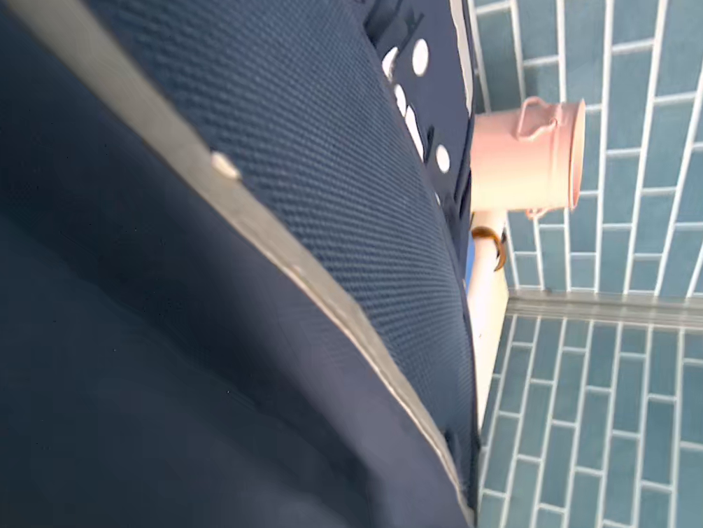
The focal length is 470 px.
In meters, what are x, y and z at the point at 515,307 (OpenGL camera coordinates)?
(0.306, -0.084, -0.895)

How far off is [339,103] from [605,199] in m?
0.659

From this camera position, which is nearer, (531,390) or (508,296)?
(531,390)

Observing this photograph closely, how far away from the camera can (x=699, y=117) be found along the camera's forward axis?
1.797ft

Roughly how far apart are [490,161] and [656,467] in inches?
20.61

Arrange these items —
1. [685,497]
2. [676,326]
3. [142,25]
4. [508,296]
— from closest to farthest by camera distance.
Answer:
[142,25]
[685,497]
[676,326]
[508,296]

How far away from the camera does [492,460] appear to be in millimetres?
763

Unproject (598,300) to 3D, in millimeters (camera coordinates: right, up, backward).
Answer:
(424, -65, -834)

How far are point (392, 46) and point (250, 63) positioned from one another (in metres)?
0.154

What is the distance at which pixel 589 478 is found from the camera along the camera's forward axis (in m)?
0.701

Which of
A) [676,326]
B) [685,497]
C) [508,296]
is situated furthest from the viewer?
[508,296]

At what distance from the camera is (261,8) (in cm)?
8.6

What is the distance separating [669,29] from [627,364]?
482mm

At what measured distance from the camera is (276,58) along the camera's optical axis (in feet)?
0.284

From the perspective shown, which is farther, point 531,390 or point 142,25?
point 531,390

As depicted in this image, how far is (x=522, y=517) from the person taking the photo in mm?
701

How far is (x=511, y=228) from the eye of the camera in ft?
2.537

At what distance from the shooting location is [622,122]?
22.76 inches

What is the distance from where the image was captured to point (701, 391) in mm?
717

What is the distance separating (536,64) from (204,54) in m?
0.563

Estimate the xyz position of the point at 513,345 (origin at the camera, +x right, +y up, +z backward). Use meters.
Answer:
(0.291, -0.145, -0.859)

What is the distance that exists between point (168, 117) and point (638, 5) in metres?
0.549
